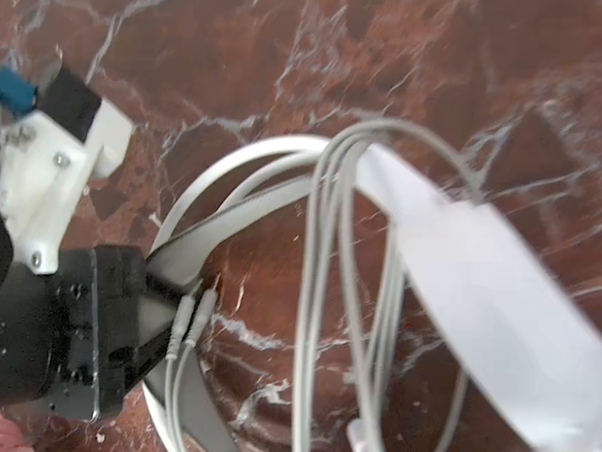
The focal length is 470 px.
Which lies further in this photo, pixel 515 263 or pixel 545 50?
pixel 545 50

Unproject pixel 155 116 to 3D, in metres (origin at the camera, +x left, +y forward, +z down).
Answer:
(0.103, 0.328, -0.070)

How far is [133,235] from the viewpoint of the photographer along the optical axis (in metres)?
0.315

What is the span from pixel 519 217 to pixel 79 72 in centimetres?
31.7

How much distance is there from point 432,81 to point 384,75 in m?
0.028

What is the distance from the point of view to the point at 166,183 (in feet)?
1.033

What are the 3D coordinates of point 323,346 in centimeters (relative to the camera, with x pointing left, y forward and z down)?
(-1.2, 26.5, 6.5)

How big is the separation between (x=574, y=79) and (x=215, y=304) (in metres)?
0.229

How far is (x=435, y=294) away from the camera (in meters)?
0.151

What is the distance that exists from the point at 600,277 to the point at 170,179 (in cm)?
25.2

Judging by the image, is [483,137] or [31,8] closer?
[483,137]

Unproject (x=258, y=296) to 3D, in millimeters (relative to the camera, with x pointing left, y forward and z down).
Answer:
(27, 282, 41)

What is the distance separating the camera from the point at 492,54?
0.272 m

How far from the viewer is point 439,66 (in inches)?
10.98

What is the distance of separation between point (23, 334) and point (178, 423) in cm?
9.4

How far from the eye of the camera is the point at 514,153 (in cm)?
25.8

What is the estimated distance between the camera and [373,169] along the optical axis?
196mm

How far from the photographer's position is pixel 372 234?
270 millimetres

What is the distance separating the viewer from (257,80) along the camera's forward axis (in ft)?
1.020

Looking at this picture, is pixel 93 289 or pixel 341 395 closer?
pixel 93 289

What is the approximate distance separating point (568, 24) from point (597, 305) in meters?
0.139

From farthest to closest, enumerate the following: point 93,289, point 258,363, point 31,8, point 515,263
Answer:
1. point 31,8
2. point 258,363
3. point 93,289
4. point 515,263

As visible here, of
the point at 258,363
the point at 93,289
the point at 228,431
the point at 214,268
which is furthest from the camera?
the point at 214,268
